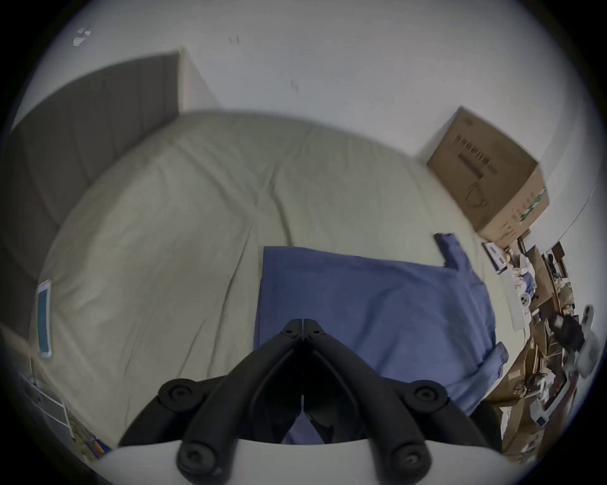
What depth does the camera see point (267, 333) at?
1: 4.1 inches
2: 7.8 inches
2
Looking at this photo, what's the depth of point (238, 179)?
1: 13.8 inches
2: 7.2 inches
1
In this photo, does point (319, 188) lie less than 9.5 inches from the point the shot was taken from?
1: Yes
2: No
2
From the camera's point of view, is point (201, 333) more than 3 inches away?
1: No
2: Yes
2
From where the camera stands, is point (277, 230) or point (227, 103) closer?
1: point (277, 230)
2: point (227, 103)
1
